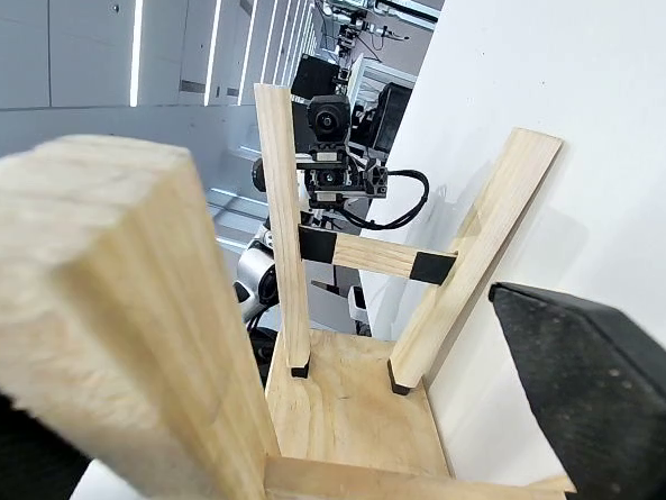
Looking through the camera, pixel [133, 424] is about 4.6 cm away.
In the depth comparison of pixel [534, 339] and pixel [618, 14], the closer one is pixel [534, 339].
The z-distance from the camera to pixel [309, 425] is 25.2 cm.
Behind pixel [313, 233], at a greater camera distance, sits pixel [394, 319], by 16.7 cm.
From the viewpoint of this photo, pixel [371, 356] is 33.3 cm away.
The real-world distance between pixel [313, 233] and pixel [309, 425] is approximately 14.7 cm.
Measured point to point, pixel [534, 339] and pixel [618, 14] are 24.6 cm apart.
